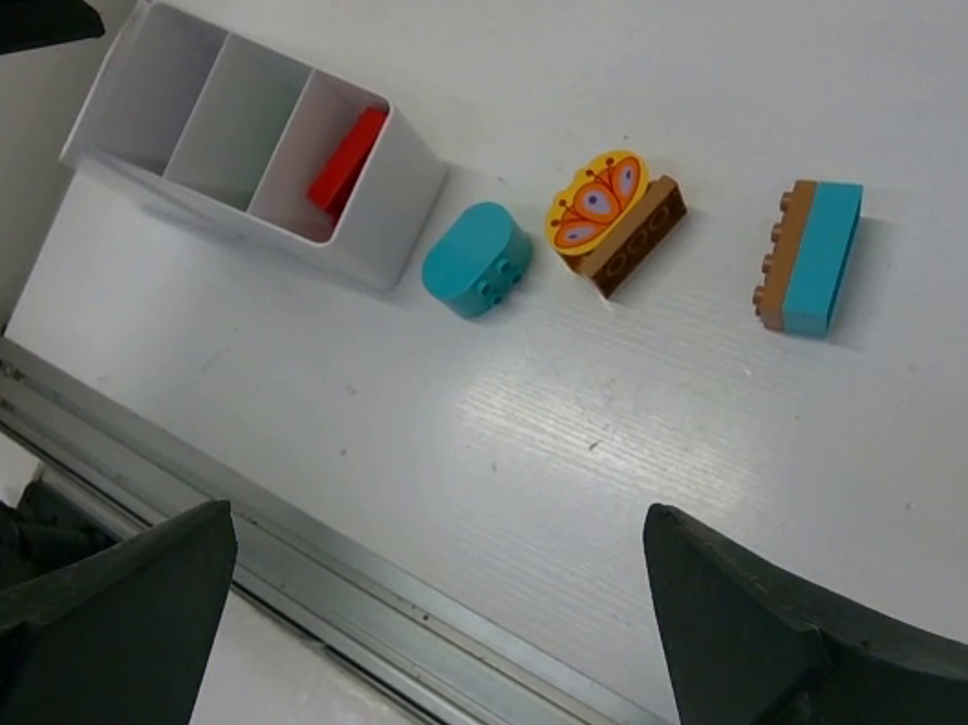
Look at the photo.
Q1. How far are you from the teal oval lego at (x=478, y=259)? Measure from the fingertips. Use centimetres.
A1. Estimated at 27.5 centimetres.

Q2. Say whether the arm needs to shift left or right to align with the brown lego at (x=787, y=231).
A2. I'd say right.

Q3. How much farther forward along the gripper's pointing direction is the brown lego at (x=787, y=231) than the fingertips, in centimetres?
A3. The brown lego at (x=787, y=231): 20.1 centimetres.

